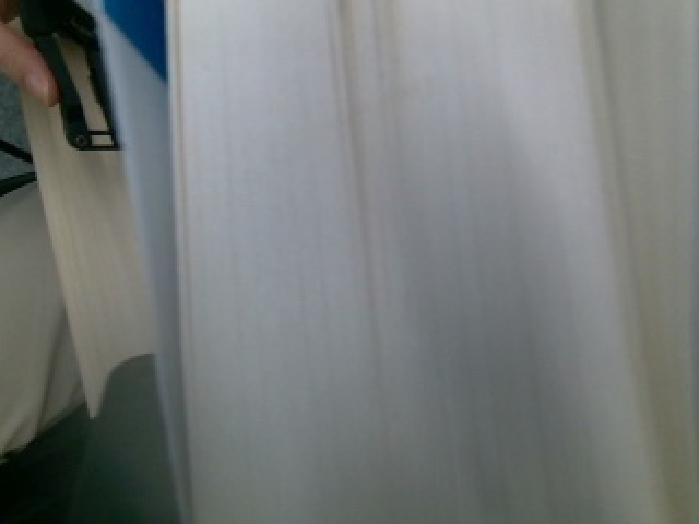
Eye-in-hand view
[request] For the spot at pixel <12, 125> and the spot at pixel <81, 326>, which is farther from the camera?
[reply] the spot at pixel <12, 125>
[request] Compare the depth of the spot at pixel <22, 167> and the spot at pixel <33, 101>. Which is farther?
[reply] The spot at pixel <22, 167> is deeper.
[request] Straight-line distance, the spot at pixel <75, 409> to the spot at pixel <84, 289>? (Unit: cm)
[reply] Estimated: 19.4 centimeters.
